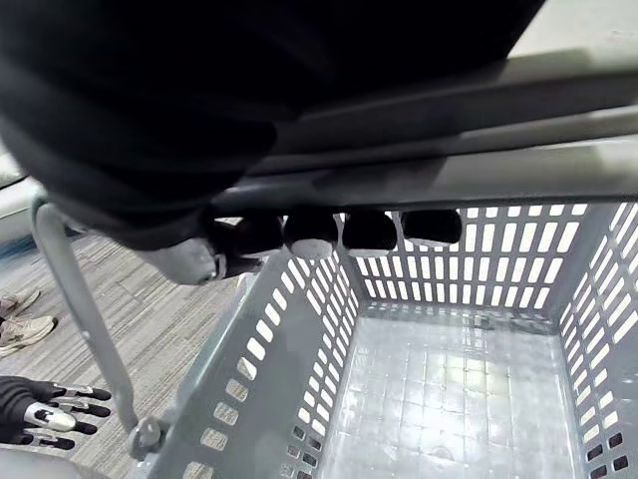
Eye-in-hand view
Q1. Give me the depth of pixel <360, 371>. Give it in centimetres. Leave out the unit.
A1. 31.2

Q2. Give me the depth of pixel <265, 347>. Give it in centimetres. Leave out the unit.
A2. 21.2

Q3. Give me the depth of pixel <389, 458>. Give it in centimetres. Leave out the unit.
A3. 27.8

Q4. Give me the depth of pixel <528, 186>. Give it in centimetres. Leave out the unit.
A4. 6.4

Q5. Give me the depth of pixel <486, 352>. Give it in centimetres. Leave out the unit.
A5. 30.6

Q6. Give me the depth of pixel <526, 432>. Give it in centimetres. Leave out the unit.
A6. 25.3

